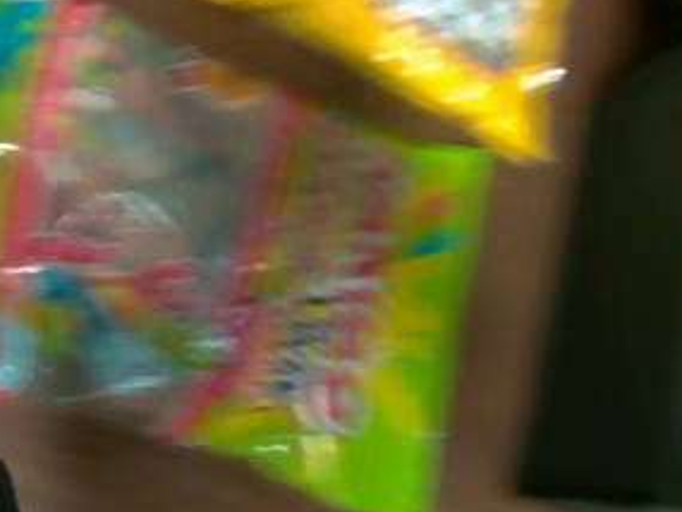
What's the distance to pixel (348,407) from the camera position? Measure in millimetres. Somewhere near 275 millimetres.
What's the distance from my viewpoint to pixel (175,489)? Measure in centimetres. Roughly 25.0 centimetres.
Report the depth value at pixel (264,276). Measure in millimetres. About 275 millimetres.
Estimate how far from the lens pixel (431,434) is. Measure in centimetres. 28.8 centimetres, roughly.
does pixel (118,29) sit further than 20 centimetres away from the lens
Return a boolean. True
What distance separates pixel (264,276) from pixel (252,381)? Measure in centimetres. I get 3.7 centimetres.
